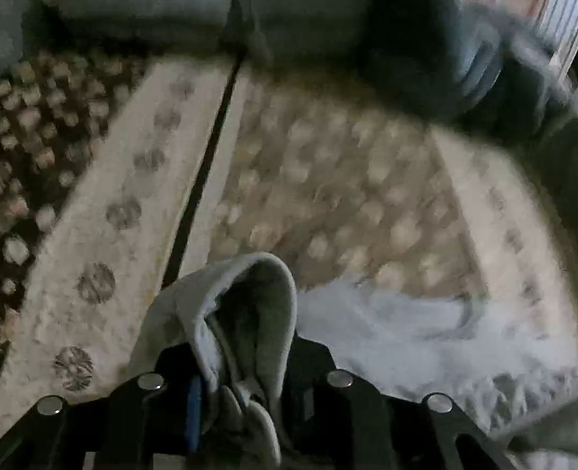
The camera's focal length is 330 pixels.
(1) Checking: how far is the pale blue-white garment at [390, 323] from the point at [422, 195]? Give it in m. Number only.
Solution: 0.281
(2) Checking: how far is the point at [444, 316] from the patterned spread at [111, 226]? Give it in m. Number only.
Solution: 0.410
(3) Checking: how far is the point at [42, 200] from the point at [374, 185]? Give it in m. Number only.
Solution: 0.490
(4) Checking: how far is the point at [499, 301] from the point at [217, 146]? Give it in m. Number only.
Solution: 0.502
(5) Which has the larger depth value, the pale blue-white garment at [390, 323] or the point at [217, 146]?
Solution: point at [217, 146]
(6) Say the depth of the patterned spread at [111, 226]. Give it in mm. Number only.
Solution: 368
